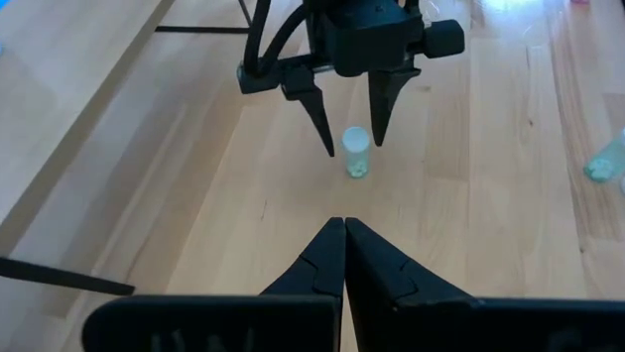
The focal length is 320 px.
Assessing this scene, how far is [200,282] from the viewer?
1.062ft

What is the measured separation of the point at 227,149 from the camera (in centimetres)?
40.3

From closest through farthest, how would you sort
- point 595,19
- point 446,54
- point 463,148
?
1. point 446,54
2. point 463,148
3. point 595,19

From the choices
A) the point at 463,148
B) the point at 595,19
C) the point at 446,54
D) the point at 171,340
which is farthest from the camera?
the point at 595,19

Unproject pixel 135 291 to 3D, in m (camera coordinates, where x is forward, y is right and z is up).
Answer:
(0.330, -0.184, -0.119)

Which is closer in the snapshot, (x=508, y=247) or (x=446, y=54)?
(x=446, y=54)

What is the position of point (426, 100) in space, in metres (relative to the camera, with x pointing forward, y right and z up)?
(0.395, 0.140, 0.093)

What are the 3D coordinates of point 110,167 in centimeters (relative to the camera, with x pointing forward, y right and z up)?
(41.8, -26.4, 1.2)

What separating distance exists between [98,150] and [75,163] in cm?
3.3

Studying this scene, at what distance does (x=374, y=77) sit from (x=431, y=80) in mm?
162

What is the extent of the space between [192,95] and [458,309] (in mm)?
483

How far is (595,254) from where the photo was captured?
0.282 m

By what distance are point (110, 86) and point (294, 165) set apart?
0.636 feet

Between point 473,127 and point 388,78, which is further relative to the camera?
point 473,127

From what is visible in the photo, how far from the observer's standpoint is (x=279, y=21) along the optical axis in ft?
1.700

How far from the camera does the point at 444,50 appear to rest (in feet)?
0.851

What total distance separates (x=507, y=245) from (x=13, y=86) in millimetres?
470

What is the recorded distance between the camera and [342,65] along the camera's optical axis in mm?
215

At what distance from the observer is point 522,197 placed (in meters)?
0.318

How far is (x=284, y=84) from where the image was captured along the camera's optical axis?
0.261 m

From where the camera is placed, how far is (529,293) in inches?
10.81

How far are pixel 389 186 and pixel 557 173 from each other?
170 millimetres
